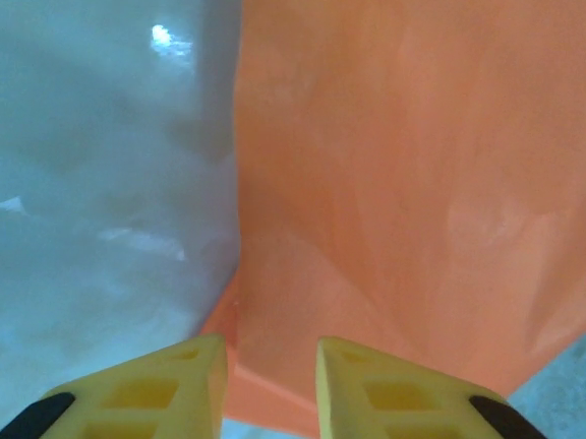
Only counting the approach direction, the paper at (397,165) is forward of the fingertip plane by 6.3 cm.
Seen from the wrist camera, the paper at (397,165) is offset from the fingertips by 4.4 cm right.
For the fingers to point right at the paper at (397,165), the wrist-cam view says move up.
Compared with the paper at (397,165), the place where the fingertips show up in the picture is lower.
